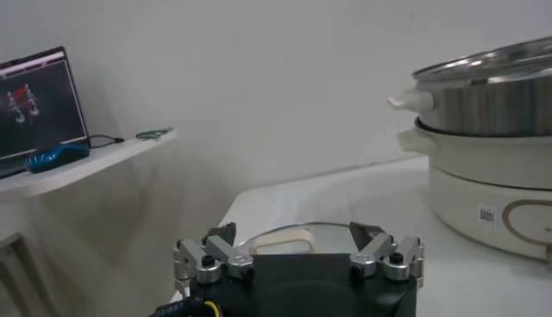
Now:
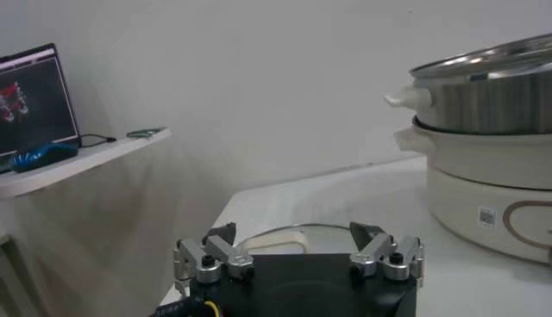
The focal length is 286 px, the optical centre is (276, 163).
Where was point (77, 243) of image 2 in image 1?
[84, 241]
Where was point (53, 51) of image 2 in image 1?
[63, 54]
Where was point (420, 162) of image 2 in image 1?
[422, 162]
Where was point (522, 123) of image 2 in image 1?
[520, 126]
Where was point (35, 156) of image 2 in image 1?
[50, 157]
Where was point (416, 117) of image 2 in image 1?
[418, 119]
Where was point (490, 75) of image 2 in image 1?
[490, 80]
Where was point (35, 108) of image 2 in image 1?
[46, 110]
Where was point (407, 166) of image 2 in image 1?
[410, 166]
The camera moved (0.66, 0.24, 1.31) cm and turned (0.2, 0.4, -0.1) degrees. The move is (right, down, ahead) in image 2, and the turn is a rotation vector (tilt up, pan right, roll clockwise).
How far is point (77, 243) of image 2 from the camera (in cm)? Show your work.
Same point in image 1: (84, 241)
Lens distortion: small
Without the rotation = (84, 241) rotated by (-0.2, -0.4, 0.1) degrees = (81, 242)
Disparity in x = 81 - 77 = 4 px, too small to triangulate
Depth by eye: about 94.7 cm
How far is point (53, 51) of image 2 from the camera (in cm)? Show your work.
Same point in image 1: (63, 54)
Lens distortion: small
Without the rotation = (63, 54) rotated by (-0.2, -0.4, 0.1) degrees = (60, 54)
Disparity in x = 60 - 53 = 7 px, too small to triangulate
Depth by eye: about 68.4 cm
